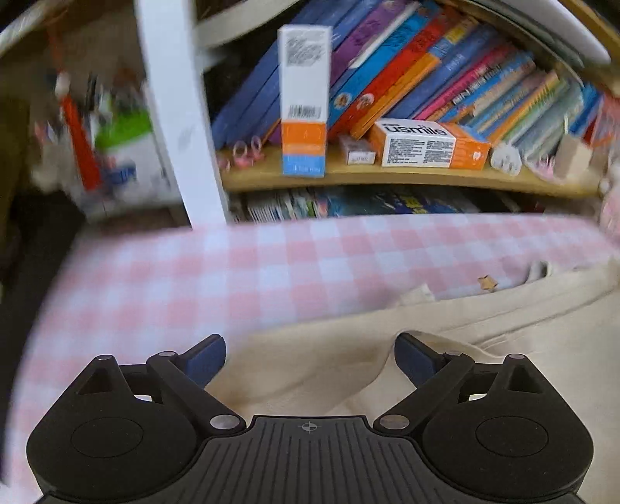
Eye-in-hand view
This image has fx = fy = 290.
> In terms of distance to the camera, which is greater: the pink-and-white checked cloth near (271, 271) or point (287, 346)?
the pink-and-white checked cloth near (271, 271)
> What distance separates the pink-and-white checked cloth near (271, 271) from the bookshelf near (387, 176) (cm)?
15.9 cm
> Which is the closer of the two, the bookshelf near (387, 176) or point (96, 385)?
point (96, 385)
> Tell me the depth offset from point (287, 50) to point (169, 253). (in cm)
7.5 cm
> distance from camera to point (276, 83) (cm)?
26.3 cm
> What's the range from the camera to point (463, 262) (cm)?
25.1 cm
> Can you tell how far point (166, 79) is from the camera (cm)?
17.4 cm
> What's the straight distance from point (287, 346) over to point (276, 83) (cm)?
26.2 cm
